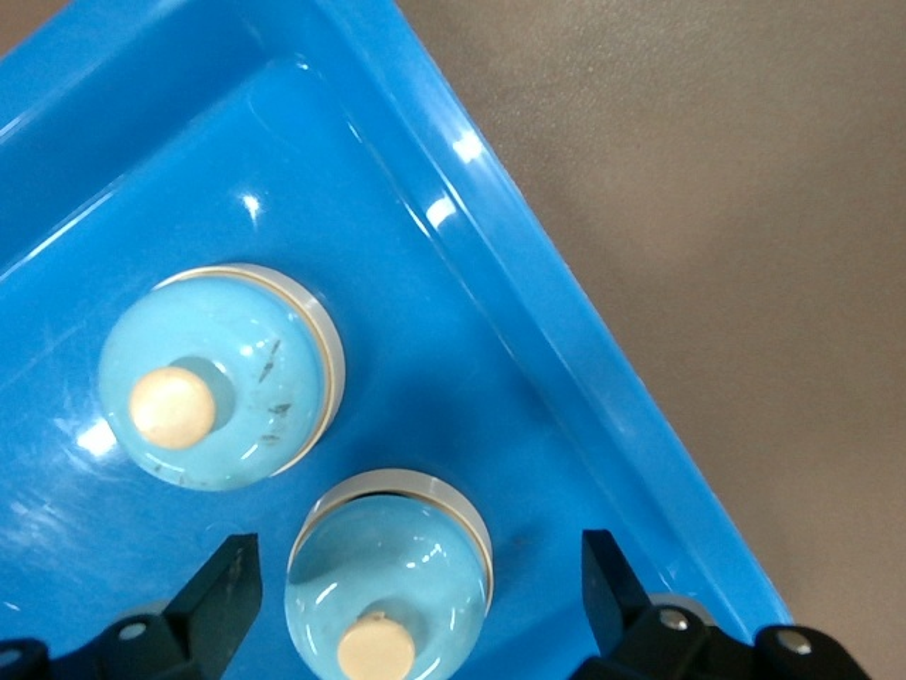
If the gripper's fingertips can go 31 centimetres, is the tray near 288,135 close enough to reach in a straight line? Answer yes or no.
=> yes
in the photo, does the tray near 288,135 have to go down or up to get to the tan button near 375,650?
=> down
